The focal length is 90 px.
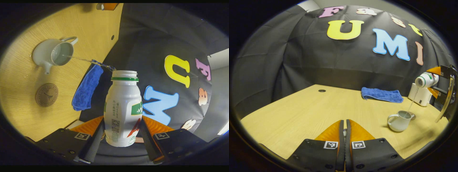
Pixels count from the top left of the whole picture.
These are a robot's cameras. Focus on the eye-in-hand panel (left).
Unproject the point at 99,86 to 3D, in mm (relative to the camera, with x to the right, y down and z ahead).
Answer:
(-94, 2, 549)

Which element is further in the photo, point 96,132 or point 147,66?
point 147,66

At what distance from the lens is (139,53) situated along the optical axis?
633 millimetres

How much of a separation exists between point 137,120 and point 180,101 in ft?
1.89

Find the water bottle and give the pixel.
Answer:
[123, 108]

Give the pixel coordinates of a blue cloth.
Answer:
(85, 88)

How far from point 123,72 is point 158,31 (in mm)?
852

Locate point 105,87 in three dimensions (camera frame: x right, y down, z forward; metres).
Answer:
(-0.053, 0.012, 0.545)

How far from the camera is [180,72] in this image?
0.54m

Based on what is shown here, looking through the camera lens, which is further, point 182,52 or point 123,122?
point 182,52

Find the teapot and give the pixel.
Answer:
(52,54)

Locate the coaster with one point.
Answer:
(47, 95)

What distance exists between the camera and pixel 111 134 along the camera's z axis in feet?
0.37

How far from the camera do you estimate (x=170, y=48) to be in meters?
0.59

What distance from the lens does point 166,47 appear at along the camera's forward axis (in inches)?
23.49

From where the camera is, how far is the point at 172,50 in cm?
58.7

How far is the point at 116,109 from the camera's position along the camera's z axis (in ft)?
0.34

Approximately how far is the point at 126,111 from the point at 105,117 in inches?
1.37

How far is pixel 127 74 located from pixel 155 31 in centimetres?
84.3

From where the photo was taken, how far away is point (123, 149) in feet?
1.36
